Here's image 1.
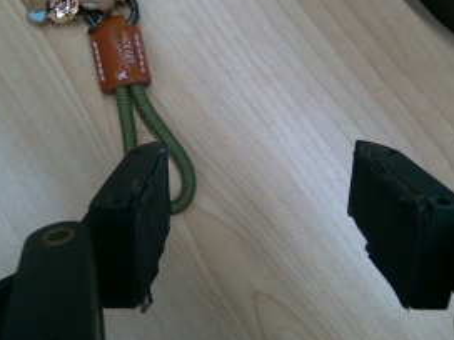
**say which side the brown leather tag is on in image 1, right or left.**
left

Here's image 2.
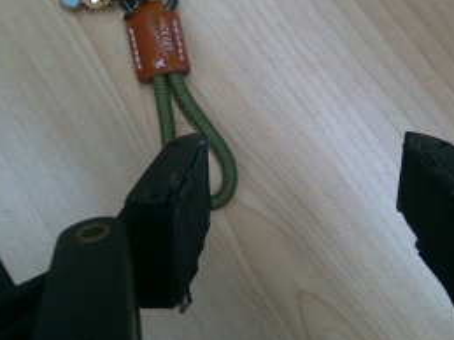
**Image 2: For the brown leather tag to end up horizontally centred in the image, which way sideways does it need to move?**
right

